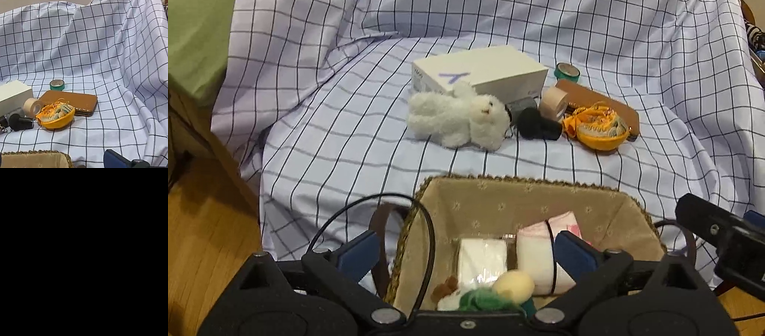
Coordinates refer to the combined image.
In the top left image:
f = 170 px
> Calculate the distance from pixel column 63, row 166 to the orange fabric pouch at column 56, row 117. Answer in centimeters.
Straight line: 10.1 centimeters.
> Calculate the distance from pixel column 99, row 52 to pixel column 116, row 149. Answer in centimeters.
Straight line: 35.4 centimeters.
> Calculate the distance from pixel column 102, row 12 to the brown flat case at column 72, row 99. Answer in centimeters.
Straight line: 31.2 centimeters.
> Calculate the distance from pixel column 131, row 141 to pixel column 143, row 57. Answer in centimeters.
Straight line: 22.4 centimeters.
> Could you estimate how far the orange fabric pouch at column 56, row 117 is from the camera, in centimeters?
32.1 centimeters or so.
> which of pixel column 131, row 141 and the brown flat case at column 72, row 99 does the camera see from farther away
The brown flat case at column 72, row 99 lies farther out.
